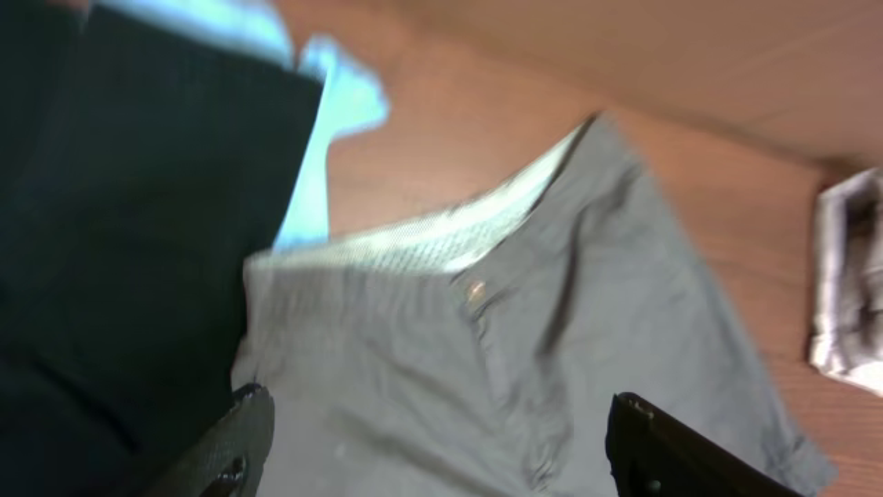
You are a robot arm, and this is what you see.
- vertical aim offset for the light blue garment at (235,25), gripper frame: 8 cm up
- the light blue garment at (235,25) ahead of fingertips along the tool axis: 33 cm
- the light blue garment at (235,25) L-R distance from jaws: 17 cm left
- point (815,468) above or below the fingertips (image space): below
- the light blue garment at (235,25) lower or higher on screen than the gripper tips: higher
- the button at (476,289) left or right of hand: right
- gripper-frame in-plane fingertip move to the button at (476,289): 3 cm right, 15 cm down
